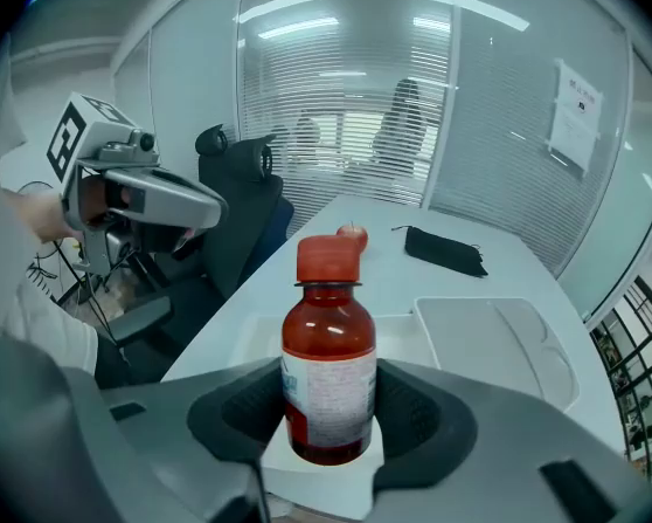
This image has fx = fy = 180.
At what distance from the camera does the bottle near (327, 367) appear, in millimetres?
62 millimetres.
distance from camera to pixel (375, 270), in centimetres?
38.9 centimetres.
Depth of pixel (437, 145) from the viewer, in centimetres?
60.3 centimetres.
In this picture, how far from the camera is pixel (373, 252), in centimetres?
45.2 centimetres.
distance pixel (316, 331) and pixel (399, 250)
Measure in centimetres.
44.8 centimetres.
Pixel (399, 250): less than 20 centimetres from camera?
Nope.
